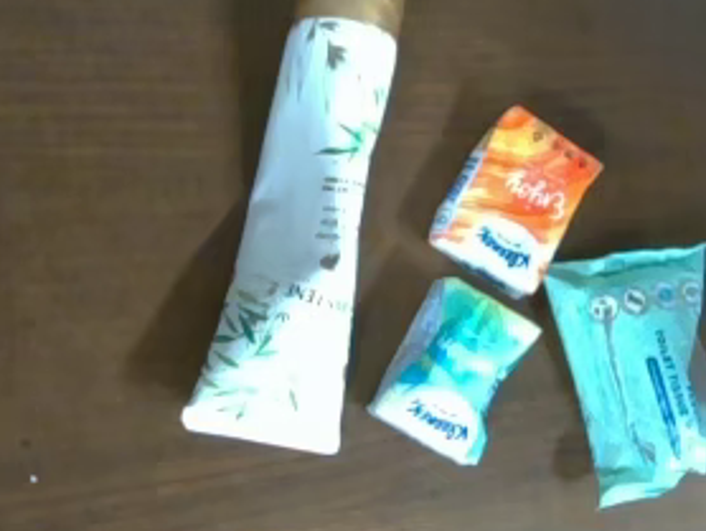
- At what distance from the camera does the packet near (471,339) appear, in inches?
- About 14.4 inches.
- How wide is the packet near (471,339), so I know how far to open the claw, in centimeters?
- Maybe 4.5 centimeters.
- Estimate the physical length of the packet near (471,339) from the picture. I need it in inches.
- I'd say 2.8 inches.
